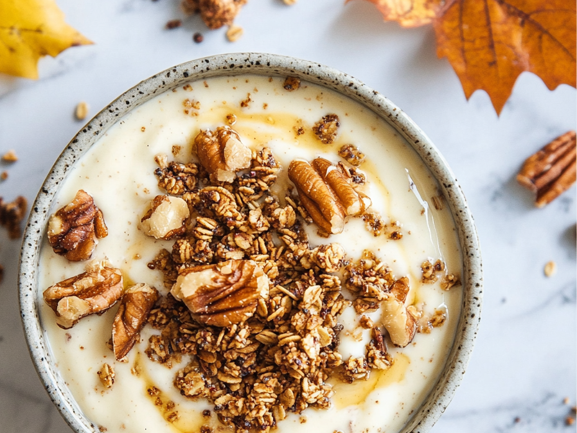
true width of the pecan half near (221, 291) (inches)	0.7
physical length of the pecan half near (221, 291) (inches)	1.1
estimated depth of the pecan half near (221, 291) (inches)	10.5
